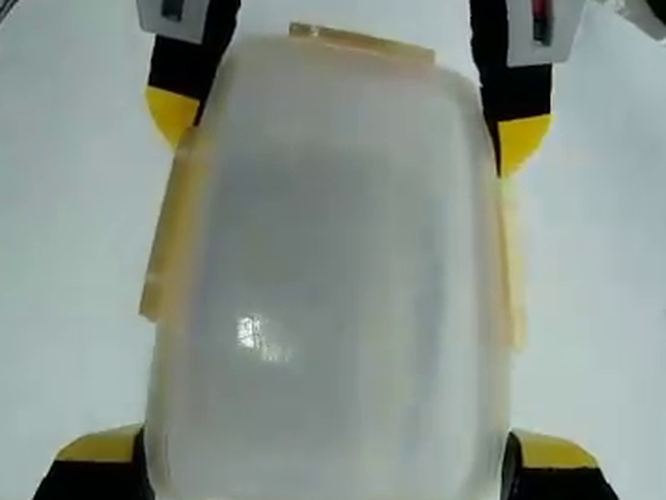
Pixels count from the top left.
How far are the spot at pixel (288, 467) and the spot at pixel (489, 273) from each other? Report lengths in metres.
0.090

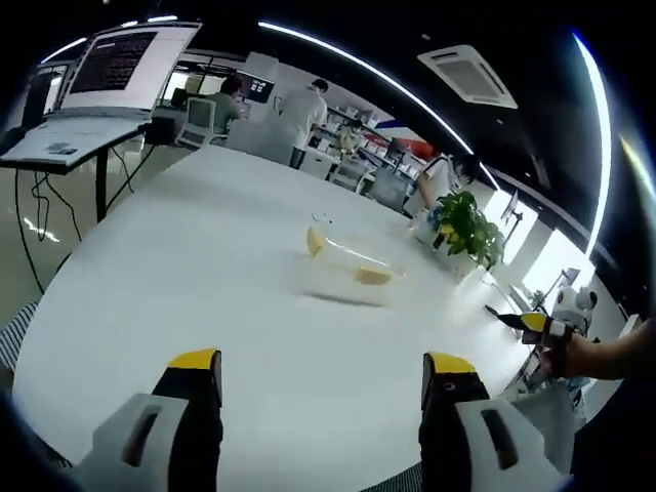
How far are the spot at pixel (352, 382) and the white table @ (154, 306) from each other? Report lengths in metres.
0.244

